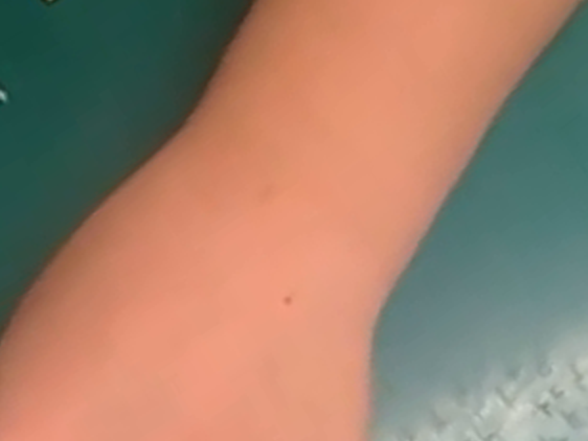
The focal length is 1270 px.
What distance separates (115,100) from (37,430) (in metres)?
0.123

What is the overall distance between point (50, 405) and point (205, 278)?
0.042 m

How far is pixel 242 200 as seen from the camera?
0.873 feet

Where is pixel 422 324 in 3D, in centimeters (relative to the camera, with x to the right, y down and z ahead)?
(3.2, 2.6, 32.2)

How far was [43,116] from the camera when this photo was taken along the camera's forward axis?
0.333 meters

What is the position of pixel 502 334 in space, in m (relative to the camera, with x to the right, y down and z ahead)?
(0.052, 0.029, 0.322)

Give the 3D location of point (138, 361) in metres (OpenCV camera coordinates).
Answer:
(-0.030, 0.027, 0.243)

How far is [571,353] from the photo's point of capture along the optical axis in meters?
0.323

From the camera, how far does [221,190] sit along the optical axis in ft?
0.877

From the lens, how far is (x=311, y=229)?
268mm

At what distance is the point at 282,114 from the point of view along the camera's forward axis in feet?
0.902

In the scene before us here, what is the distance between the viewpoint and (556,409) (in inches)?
12.54

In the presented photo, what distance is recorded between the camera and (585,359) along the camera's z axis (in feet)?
1.060

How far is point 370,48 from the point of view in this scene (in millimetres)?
283
